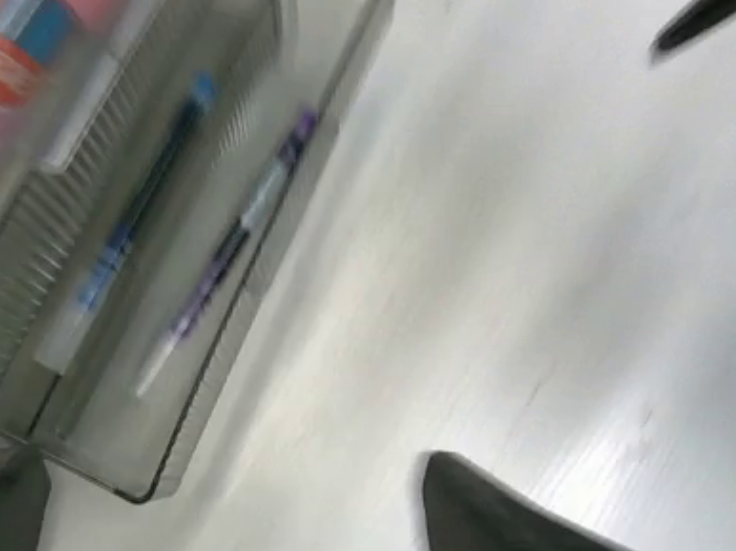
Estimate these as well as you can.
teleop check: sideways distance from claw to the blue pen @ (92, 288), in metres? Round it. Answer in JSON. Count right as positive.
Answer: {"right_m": -0.07}
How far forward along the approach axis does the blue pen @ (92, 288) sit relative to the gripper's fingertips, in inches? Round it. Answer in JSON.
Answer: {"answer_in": 7}
